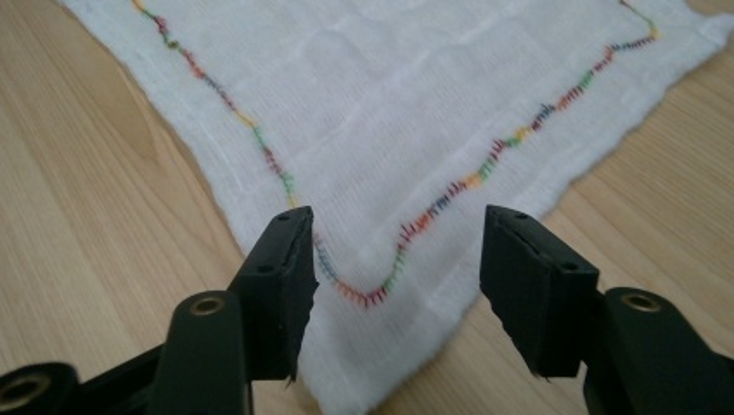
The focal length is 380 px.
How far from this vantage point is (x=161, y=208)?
14.9 cm

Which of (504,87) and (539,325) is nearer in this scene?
(539,325)

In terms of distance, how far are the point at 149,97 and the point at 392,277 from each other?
139mm

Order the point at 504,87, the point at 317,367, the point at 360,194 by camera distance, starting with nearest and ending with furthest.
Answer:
the point at 317,367 < the point at 360,194 < the point at 504,87

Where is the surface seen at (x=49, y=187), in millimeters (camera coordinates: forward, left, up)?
(153, 129, 9)

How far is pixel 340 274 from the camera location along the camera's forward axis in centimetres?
13.9

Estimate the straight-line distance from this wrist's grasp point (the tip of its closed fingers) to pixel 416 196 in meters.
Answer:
0.045

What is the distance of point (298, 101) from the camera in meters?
0.173

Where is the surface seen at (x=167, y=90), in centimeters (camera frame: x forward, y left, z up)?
(17.5, 9.3, 5.5)

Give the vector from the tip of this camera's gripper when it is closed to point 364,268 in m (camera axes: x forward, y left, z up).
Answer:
(0.027, 0.009, -0.014)

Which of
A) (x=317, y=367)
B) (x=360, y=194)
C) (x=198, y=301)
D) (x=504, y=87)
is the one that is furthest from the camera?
(x=504, y=87)

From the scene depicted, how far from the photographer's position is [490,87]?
0.179m

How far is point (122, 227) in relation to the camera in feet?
0.476

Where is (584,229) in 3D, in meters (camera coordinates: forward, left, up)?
(0.148, -0.087, -0.008)

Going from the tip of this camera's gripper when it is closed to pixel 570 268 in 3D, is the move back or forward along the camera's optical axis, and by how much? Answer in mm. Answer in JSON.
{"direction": "back", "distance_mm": 42}

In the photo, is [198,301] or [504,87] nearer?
[198,301]

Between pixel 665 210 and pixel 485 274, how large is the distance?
0.358 ft

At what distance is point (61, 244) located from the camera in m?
0.142

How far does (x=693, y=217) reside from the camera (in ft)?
0.497

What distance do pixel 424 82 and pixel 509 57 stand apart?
0.048 metres

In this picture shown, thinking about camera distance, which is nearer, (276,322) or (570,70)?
(276,322)

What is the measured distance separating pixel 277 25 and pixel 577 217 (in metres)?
0.171

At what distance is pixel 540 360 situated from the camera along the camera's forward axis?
73 millimetres

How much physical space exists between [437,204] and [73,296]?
0.139m

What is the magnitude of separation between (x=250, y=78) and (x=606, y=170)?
6.54 inches

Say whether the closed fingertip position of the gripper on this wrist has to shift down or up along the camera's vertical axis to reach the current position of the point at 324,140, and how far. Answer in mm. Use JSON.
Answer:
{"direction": "up", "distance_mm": 38}

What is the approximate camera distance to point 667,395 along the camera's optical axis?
0.046 m
